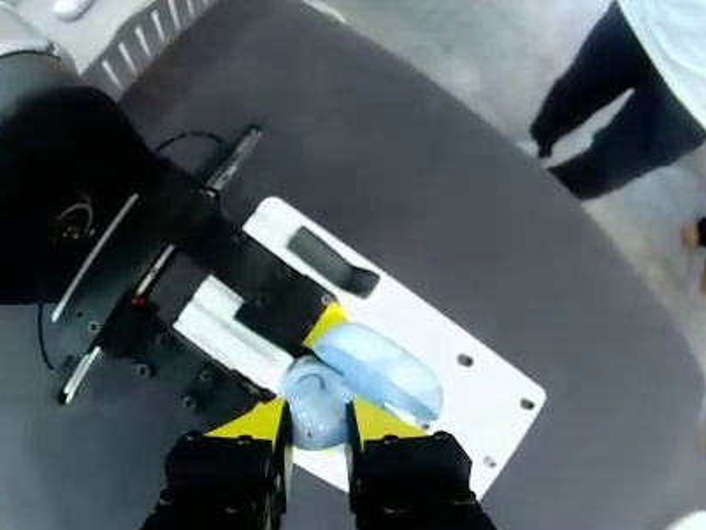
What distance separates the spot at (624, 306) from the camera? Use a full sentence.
In camera coordinates, the spot at (624, 306) has a depth of 32 centimeters.
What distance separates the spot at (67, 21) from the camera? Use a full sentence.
In camera coordinates, the spot at (67, 21) has a depth of 25 centimeters.
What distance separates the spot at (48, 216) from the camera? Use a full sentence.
In camera coordinates, the spot at (48, 216) has a depth of 7 centimeters.
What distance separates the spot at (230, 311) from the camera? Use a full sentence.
In camera coordinates, the spot at (230, 311) has a depth of 26 centimeters.
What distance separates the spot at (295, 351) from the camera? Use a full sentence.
In camera coordinates, the spot at (295, 351) has a depth of 13 centimeters.
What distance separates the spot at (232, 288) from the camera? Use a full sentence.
In camera coordinates, the spot at (232, 288) has a depth of 12 centimeters.
